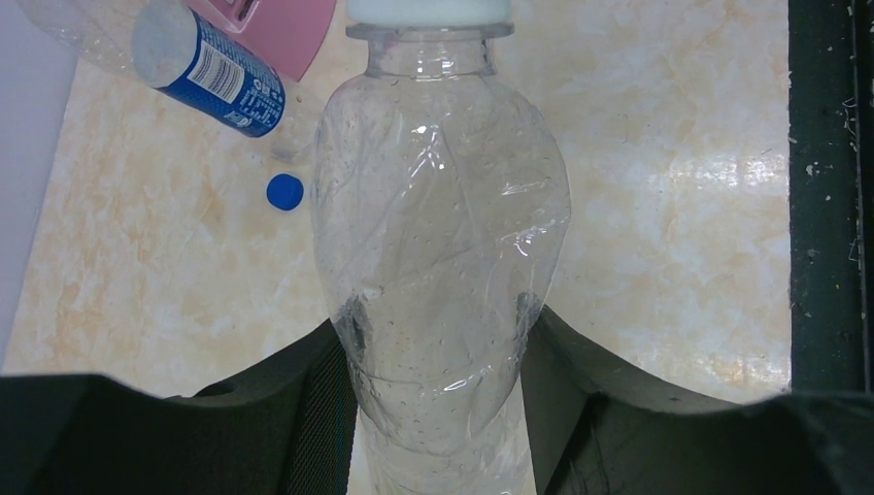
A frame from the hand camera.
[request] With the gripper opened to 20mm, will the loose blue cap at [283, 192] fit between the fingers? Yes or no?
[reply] no
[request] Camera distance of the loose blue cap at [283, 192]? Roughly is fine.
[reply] Roughly 37cm from the viewpoint.
